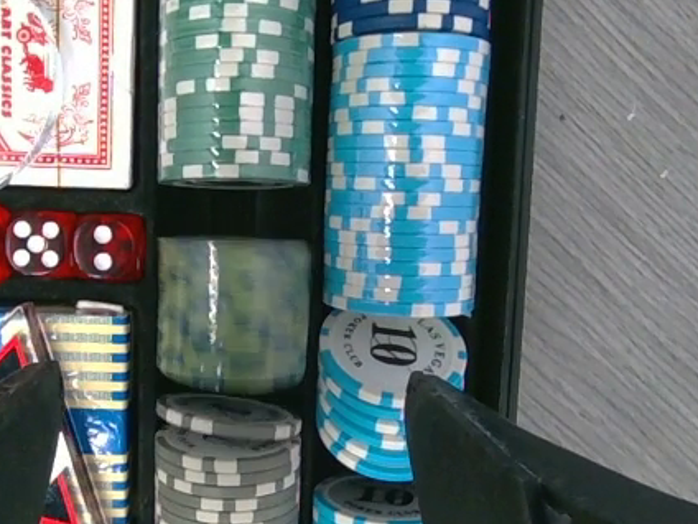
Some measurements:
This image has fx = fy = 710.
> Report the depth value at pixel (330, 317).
I'd say 195 mm.
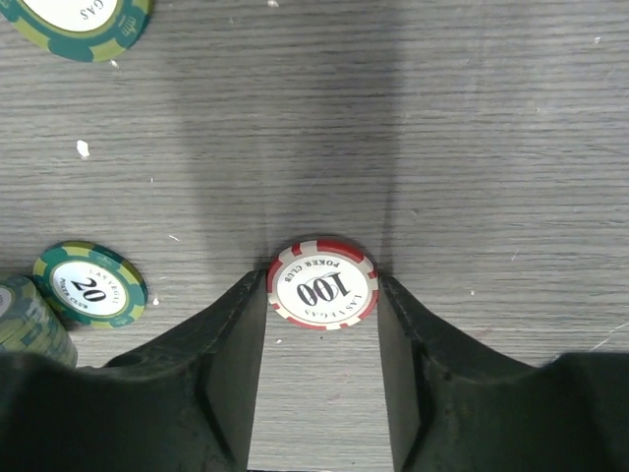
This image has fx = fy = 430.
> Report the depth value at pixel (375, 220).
I'd say 135 mm.
